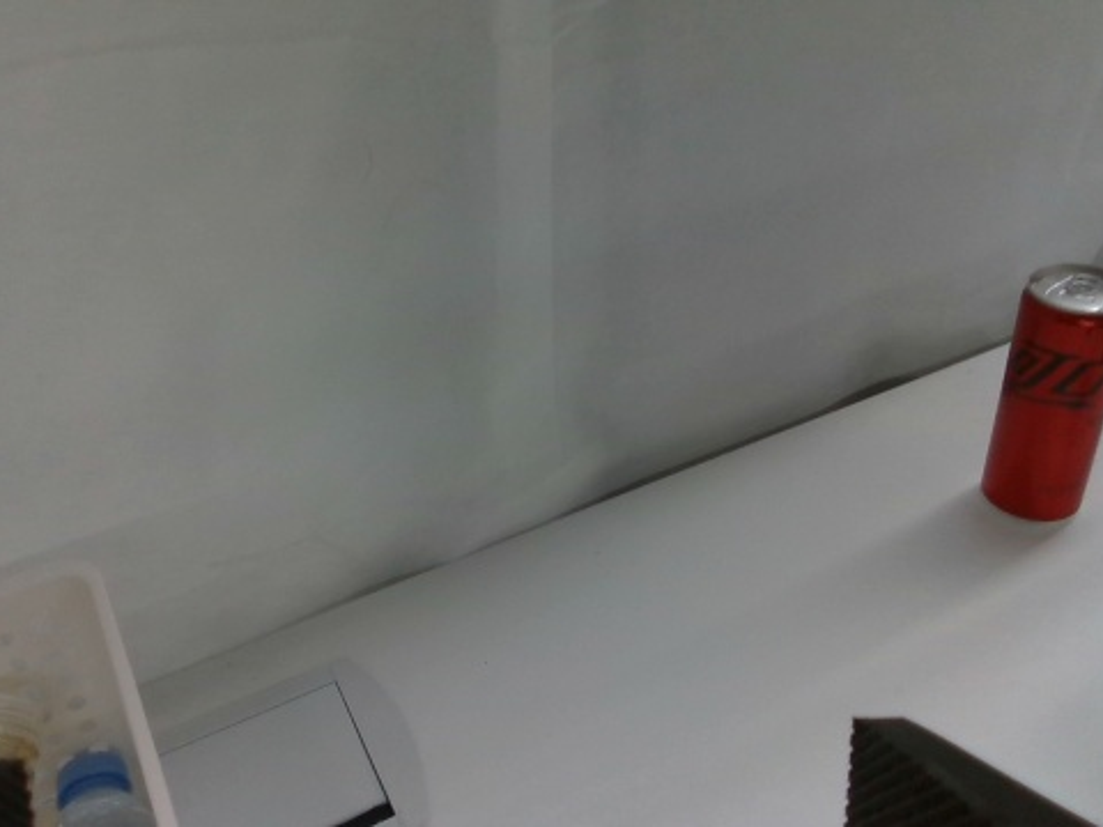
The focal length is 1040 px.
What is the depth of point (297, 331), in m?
0.50
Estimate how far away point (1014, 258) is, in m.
0.75
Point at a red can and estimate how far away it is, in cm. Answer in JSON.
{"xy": [1076, 306], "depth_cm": 52.8}
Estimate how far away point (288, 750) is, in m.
0.52
